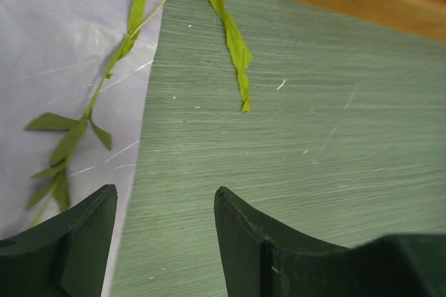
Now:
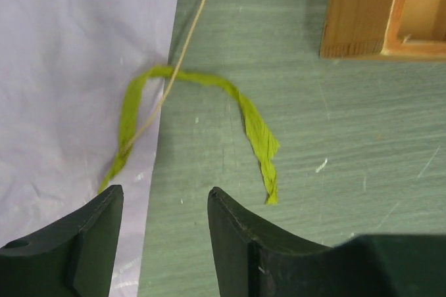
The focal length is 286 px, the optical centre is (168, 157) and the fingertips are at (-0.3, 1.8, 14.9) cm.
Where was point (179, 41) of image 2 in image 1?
out of view
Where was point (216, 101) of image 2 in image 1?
[204, 13]
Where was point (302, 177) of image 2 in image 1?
[267, 91]
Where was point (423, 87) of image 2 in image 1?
[344, 33]
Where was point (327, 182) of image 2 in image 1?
[286, 100]
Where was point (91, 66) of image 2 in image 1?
out of view
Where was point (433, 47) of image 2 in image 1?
out of view
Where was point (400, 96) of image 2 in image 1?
[330, 37]
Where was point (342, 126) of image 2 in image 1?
[294, 54]
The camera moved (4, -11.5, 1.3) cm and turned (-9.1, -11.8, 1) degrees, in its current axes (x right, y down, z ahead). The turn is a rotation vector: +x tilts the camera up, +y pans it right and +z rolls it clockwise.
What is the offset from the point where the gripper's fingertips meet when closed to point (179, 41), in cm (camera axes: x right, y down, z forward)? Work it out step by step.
In image 1: out of view, so can't triangulate
Estimated depth ≈ 17.0 cm
Right of the camera = (x − centre x) × depth / focal length = (179 − 168) × 17.0 / 286 = 0.7 cm
Down from the camera = (y − centre y) × depth / focal length = (41 − 157) × 17.0 / 286 = -6.9 cm
From the fingertips = (right, down, depth) − fingertips = (0.7, -6.9, 17.0) − (-0.3, 1.8, 14.9) = (1.0, -8.7, 2.1) cm
If I closed now, would that point be between the fingertips? no
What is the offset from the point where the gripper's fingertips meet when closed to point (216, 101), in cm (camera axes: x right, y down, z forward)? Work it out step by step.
In image 1: (204, 13)
Lens distortion: small
Corrected for the turn = (204, 13) rotated by (9.1, 11.8, -1) degrees = (270, -61)
Disparity in y = -61 − 101 = -162 px
Pixels from centre = -61 − 157 = -218 px
Depth = (focal length × move down − pixels from centre × move ahead) / disparity = (286 × (-11.5) − (-218) × 1.3) / (-162) = (-3289 − (-283.4)) / (-162) = -3005.6 / (-162) = 18.6 cm
Right of the camera = (x − centre x) × depth / focal length = (216 − 168) × 18.6 / 286 = 3.1 cm
Down from the camera = (y − centre y) × depth / focal length = (101 − 157) × 18.6 / 286 = -3.6 cm
From the fingertips = (right, down, depth) − fingertips = (3.1, -3.6, 18.6) − (-0.3, 1.8, 14.9) = (3.4, -5.4, 3.7) cm
If I closed now, would that point be between the fingertips? no
